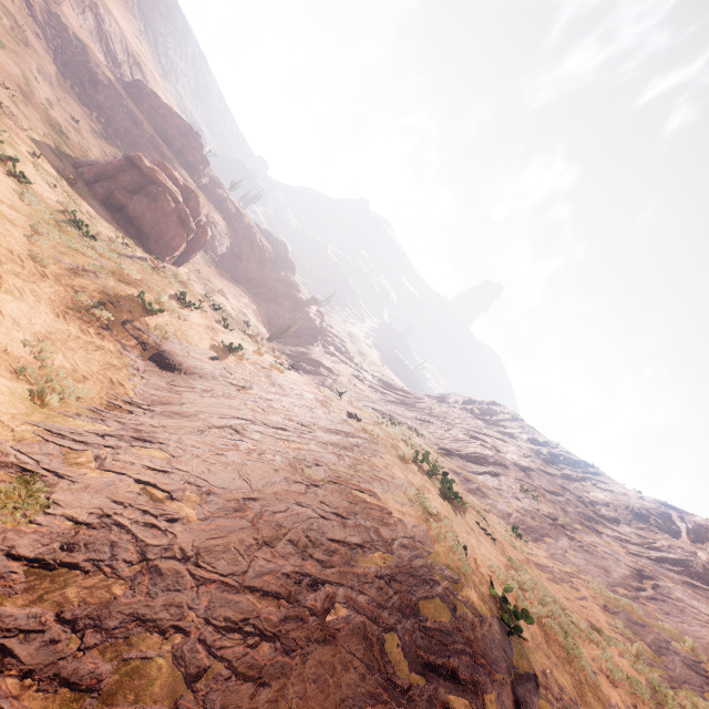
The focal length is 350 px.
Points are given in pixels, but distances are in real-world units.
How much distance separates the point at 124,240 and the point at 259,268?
3750 centimetres

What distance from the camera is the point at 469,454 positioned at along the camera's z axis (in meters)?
26.8

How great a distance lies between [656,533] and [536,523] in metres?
17.2

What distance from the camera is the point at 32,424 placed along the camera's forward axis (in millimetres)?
4977

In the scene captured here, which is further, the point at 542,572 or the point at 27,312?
the point at 542,572

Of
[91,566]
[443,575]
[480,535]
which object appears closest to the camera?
[91,566]

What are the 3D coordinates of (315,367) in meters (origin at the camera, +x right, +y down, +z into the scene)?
(-4.52, 1.46, 40.75)

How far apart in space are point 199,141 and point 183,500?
58.6 meters

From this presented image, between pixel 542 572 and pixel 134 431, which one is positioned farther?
pixel 542 572

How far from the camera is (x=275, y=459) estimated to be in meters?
6.58

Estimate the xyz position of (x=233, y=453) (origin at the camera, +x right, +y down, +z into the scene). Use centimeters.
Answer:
(-214, 175, 624)

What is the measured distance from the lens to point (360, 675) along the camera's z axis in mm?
3811

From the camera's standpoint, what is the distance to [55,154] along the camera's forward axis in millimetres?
20688

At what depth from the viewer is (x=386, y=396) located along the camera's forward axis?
48.3m

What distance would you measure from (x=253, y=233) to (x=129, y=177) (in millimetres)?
36540

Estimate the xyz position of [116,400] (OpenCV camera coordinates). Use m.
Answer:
(-4.78, 0.93, 7.13)

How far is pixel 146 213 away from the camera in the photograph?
23172 millimetres

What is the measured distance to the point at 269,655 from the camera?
139 inches

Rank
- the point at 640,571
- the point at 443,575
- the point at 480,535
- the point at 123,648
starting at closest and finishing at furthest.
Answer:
the point at 123,648, the point at 443,575, the point at 480,535, the point at 640,571

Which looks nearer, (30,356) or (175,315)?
(30,356)

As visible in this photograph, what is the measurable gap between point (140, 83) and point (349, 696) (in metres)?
63.1

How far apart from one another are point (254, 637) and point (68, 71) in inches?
2110

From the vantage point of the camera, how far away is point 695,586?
19859 mm
